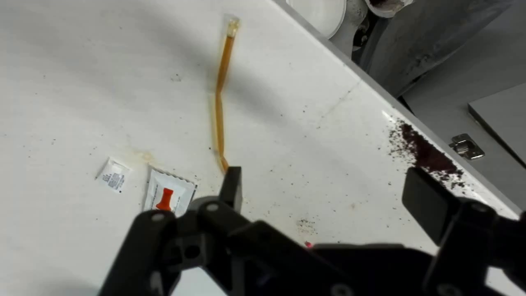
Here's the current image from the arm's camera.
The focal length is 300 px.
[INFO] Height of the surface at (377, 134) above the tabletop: 0 cm
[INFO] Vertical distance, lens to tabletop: 21 cm
